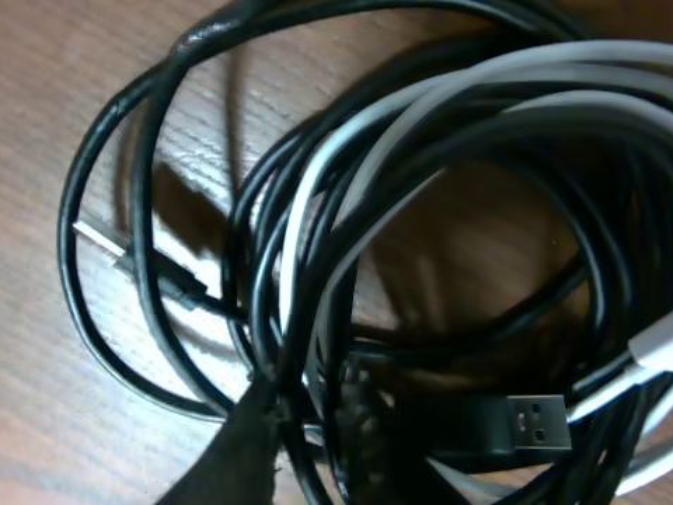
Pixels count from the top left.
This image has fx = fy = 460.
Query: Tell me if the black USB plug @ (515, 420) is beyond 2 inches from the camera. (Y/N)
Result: Y
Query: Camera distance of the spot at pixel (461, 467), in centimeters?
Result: 11.4 centimeters
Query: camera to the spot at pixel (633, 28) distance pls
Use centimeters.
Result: 10.3 centimeters
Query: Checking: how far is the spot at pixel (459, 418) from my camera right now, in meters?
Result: 0.112 meters
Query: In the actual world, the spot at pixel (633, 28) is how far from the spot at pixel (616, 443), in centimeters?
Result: 9.2 centimeters
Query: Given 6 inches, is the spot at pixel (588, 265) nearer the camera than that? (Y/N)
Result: Y
